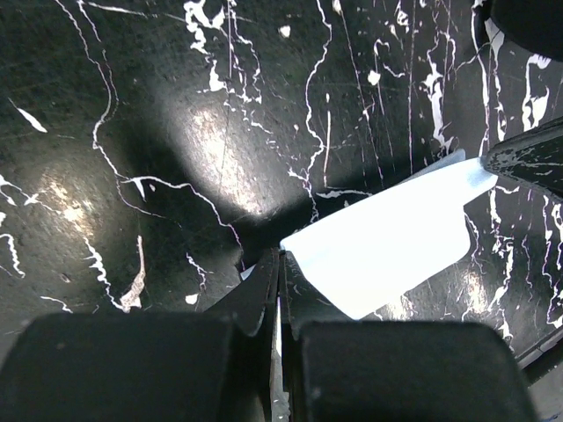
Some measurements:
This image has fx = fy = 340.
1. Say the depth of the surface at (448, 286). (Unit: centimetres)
22.6 centimetres
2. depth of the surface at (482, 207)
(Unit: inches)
8.5 inches
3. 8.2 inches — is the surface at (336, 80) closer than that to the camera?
yes
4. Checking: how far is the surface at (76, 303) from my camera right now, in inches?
5.6 inches
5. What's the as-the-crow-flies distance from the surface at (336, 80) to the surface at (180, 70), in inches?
2.7 inches
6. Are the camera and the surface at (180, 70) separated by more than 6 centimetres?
yes
